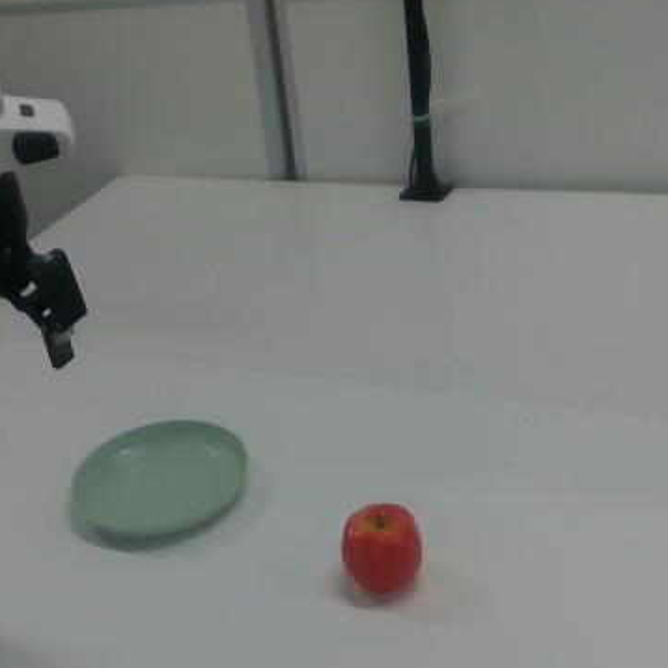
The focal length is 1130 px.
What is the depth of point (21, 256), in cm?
88.0
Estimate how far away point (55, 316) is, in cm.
88.3
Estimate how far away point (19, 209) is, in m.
0.867
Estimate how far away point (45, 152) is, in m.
0.830
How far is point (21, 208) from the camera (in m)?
0.872
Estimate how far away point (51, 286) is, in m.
0.866
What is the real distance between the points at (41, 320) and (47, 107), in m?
0.162
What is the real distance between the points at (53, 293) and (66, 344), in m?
0.060
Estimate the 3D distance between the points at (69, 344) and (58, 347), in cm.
1.1
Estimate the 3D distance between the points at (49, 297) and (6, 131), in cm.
12.9
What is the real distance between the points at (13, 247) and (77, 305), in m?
0.066
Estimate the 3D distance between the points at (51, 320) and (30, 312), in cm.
1.7
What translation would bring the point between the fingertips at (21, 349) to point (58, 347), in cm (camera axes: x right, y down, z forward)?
3.9, 0.1, -4.2
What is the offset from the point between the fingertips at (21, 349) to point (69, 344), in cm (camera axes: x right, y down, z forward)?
4.7, -0.2, -3.6
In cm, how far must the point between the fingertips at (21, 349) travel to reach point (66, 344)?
6.0
